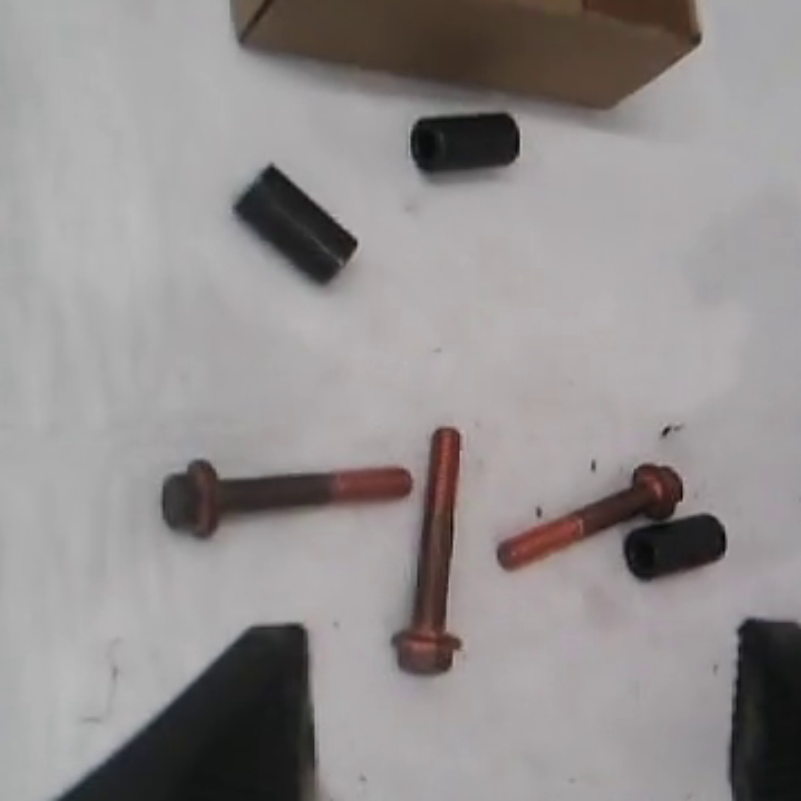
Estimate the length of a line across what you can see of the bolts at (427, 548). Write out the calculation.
Physical size ~ 6.2 cm
Opposite edges: (427, 469), (427, 674)
Size in the image = 674 - 469 = 205 px
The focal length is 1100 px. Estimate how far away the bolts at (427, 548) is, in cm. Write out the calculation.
Depth = focal length * physical size / size in the image = 1100 * 6.2 / 205 = 33.3 cm
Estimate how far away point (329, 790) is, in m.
0.300
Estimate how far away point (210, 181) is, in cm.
32.1
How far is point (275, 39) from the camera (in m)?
0.331
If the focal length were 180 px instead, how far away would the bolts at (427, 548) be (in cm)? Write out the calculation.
Depth = focal length * physical size / size in the image = 180 * 6.2 / 205 = 5.4 cm
